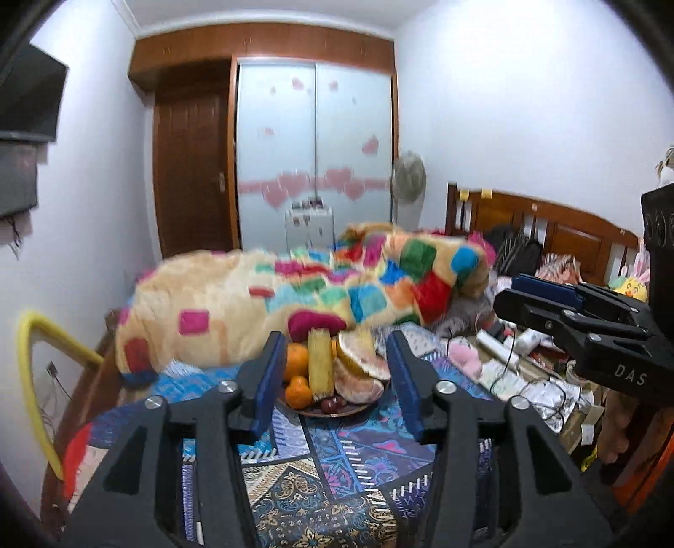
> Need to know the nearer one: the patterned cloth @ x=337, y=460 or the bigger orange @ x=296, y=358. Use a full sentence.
Between the patterned cloth @ x=337, y=460 and the bigger orange @ x=296, y=358, the one closer to the camera is the patterned cloth.
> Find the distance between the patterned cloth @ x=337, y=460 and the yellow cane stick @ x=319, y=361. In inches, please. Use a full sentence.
Between the patterned cloth @ x=337, y=460 and the yellow cane stick @ x=319, y=361, the distance is 6 in.
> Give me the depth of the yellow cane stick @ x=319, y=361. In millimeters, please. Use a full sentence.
The distance between the lens and the yellow cane stick @ x=319, y=361 is 358 mm.
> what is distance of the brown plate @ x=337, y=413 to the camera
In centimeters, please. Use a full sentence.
The depth of the brown plate @ x=337, y=413 is 31 cm.
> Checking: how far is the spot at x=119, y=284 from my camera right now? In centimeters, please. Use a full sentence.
From where the picture was taken, the spot at x=119, y=284 is about 147 cm away.
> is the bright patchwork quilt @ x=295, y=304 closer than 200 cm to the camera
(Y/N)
Y.
